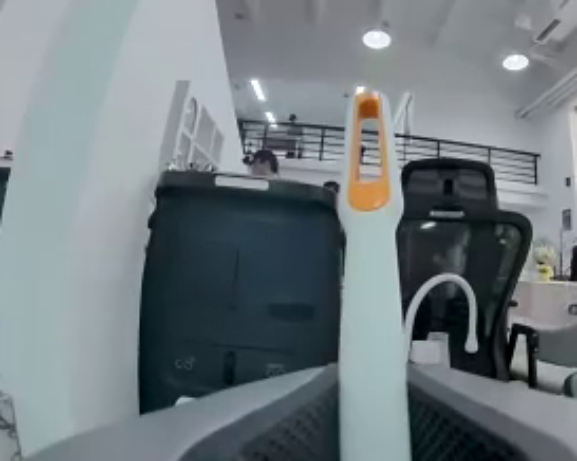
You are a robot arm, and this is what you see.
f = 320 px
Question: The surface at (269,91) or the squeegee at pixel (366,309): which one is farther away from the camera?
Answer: the surface at (269,91)

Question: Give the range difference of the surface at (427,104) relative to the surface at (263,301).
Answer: 181.5 in

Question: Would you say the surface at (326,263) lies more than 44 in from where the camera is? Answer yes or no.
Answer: no

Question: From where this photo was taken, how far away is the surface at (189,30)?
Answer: 30.7 in

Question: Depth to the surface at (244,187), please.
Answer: 29.8 in

